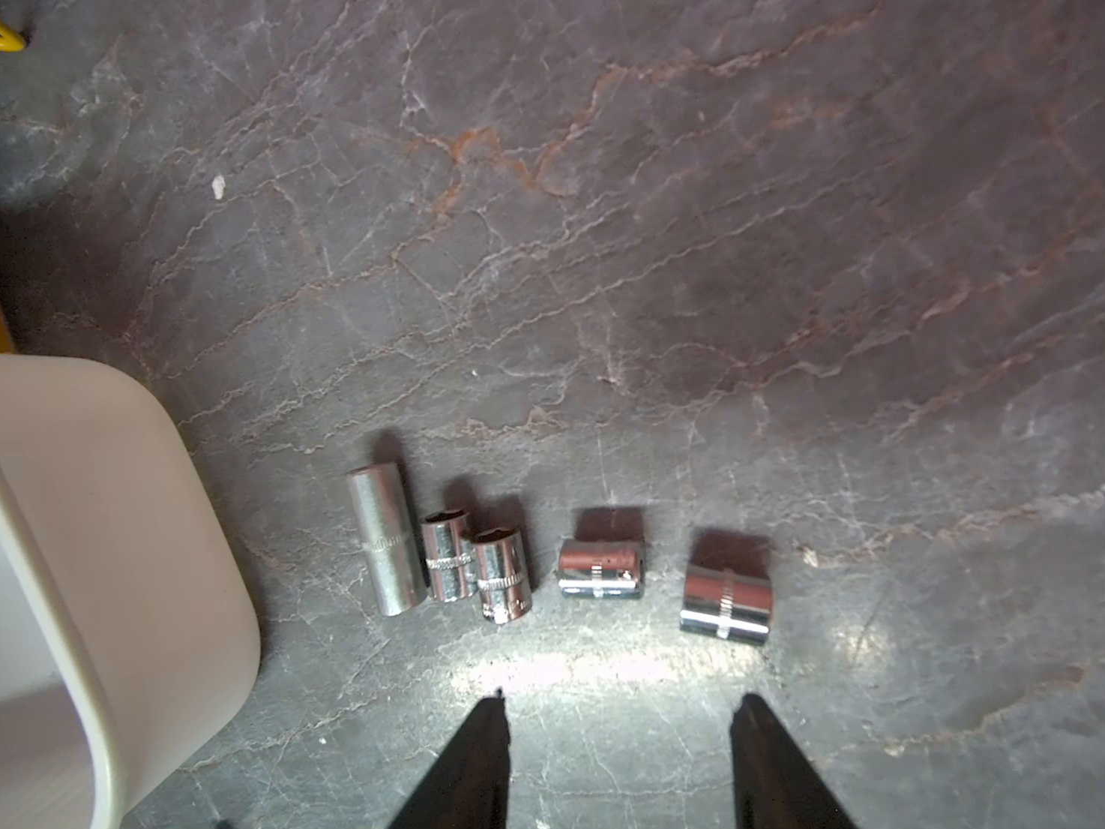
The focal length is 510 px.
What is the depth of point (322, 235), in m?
0.173
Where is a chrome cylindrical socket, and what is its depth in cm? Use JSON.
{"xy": [375, 482], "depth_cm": 16.8}
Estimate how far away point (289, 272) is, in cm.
17.8
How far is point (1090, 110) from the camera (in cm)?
12.8
